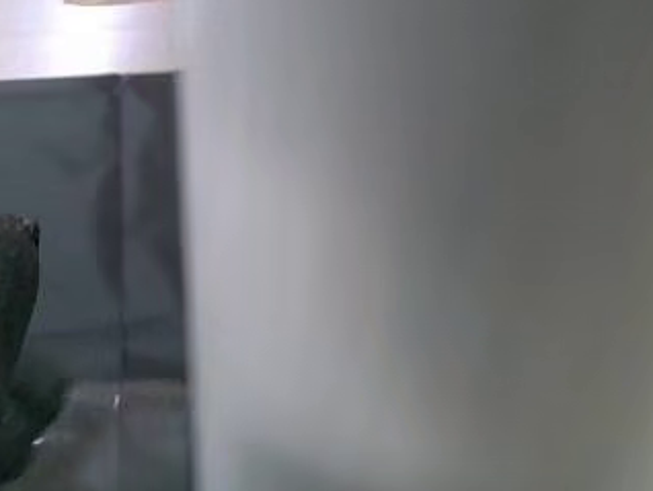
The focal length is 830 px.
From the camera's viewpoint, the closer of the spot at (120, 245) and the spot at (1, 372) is the spot at (1, 372).
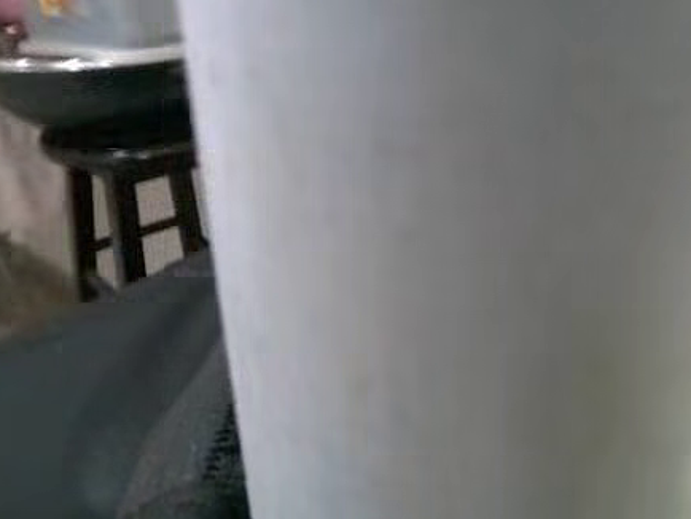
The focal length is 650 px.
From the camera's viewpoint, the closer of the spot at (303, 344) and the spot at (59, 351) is the spot at (303, 344).
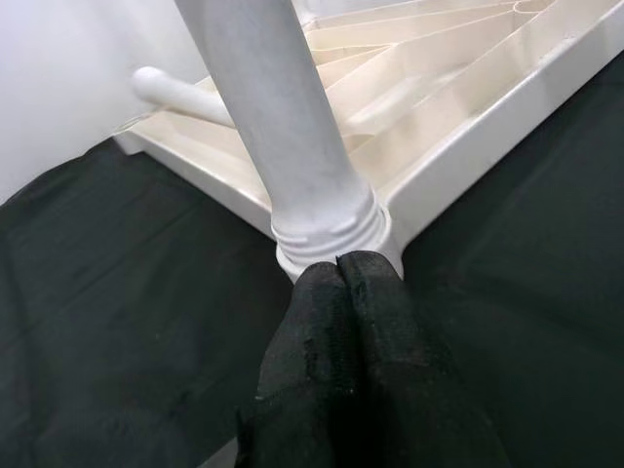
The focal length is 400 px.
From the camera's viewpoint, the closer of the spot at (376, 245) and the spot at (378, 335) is the spot at (378, 335).
